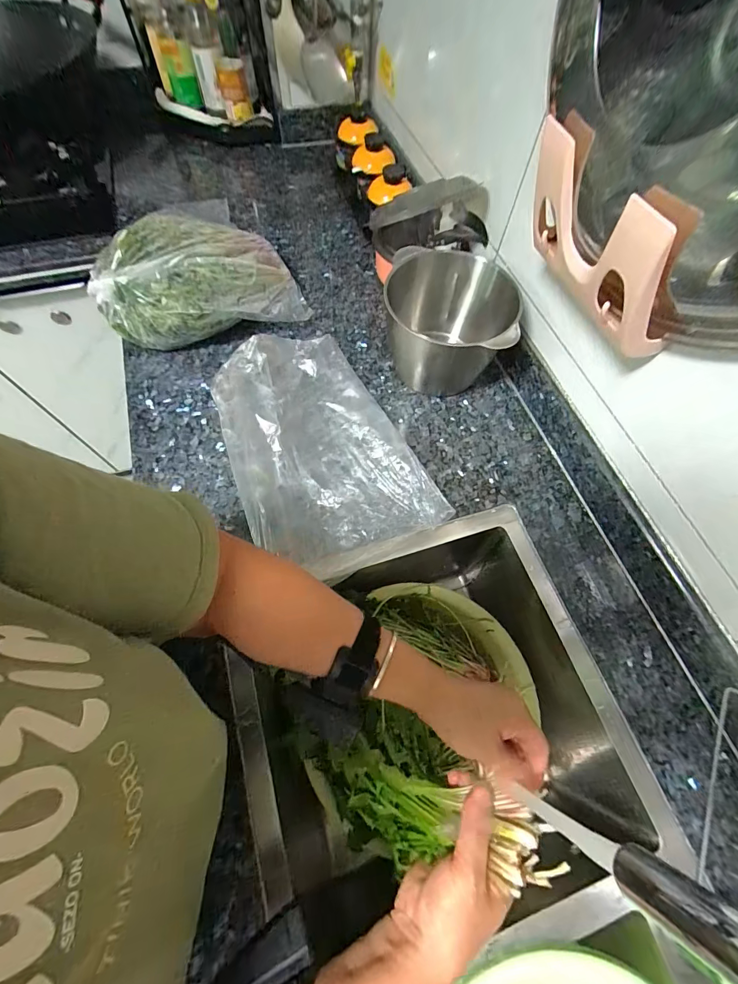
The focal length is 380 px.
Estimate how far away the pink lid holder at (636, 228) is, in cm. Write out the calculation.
Opposite edges: (548, 114), (649, 359)
Actual size ~ 24.7 cm
Apparent size = sqrt((649 - 548)**2 + (359 - 114)**2) = 265 px
Distance = focal length * actual size / apparent size = 380 * 24.7 / 265 = 35.4 cm
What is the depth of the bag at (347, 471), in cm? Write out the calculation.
Opposite edges: (241, 344), (386, 552)
Actual size ~ 35.1 cm
Apparent size = sqrt((386 - 241)**2 + (552 - 344)**2) = 254 px
Distance = focal length * actual size / apparent size = 380 * 35.1 / 254 = 52.5 cm
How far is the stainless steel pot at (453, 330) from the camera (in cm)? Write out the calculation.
Opposite edges: (452, 249), (452, 395)
Actual size ~ 22.0 cm
Apparent size = 395 - 249 = 146 px
Distance = focal length * actual size / apparent size = 380 * 22.0 / 146 = 57.3 cm
